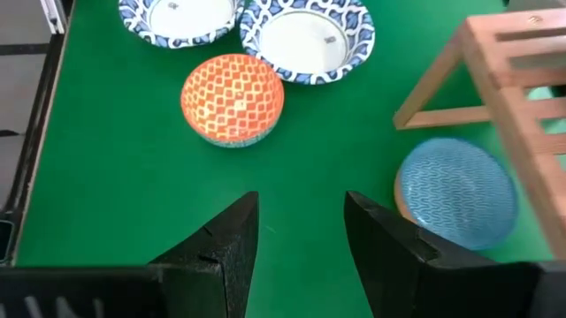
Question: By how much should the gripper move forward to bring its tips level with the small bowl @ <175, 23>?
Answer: about 40.1 cm

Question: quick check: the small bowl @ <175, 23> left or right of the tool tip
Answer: left

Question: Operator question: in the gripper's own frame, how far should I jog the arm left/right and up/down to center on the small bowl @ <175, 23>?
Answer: left by 17.8 cm and up by 9.9 cm

